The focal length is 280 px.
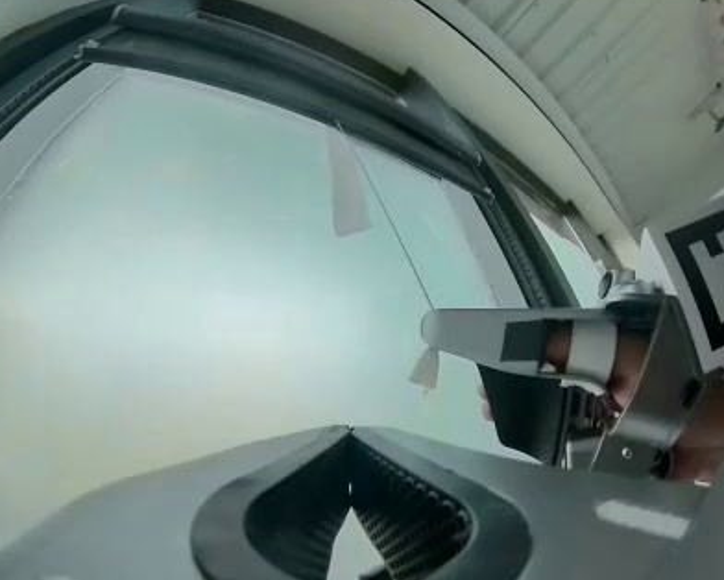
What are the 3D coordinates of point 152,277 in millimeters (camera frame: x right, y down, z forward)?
(-178, -10, 201)

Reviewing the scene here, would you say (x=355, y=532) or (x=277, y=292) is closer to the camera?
(x=355, y=532)

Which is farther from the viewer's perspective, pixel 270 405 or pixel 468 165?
pixel 468 165

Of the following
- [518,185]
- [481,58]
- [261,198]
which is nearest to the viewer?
[261,198]

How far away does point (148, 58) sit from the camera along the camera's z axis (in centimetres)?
30.3

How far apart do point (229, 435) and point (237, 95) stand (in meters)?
0.522

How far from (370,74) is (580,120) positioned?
1688mm

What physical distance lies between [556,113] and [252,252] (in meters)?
1.911

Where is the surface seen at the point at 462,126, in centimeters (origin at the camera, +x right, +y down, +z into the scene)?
(30.5, -48.6, 74.2)

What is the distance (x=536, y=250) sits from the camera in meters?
0.503

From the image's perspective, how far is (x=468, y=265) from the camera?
51.1 centimetres

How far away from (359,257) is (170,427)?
0.885ft

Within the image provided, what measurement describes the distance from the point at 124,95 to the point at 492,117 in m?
1.512

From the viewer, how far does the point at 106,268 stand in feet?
0.592

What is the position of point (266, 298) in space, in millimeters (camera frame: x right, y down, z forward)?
(-89, 8, 252)

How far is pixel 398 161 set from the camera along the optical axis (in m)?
0.587

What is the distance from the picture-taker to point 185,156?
28.2 cm

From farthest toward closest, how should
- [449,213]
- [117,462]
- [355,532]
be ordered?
[449,213], [355,532], [117,462]

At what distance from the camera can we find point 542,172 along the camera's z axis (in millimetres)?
1575

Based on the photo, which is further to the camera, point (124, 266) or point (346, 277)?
point (346, 277)

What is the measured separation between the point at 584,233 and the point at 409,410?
7.249 feet

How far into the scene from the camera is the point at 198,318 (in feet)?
0.683

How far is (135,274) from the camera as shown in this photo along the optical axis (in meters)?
0.194
